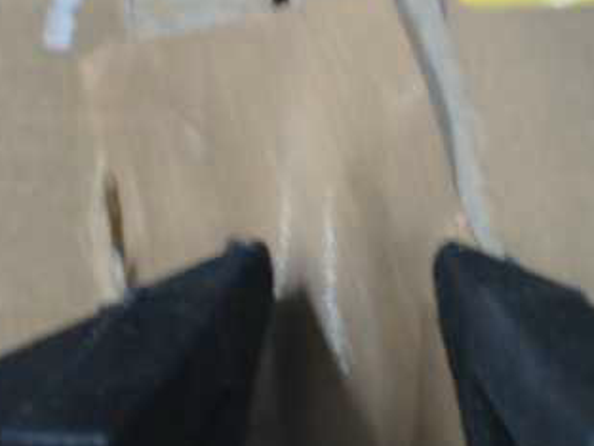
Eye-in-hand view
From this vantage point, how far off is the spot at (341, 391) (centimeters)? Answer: Along the camera's viewing axis, the spot at (341, 391) is 16.2 centimeters out.
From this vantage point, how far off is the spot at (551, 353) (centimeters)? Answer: Along the camera's viewing axis, the spot at (551, 353) is 11.2 centimeters out.
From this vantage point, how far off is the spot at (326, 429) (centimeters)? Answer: Along the camera's viewing axis, the spot at (326, 429) is 16.1 centimeters out.
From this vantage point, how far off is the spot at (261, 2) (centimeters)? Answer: Along the camera's viewing axis, the spot at (261, 2) is 19.0 centimeters out.
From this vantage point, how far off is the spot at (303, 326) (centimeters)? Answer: Along the camera's viewing axis, the spot at (303, 326) is 16.6 centimeters out.
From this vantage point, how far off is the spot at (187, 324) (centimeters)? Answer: Along the camera's viewing axis, the spot at (187, 324) is 12.3 centimeters out.
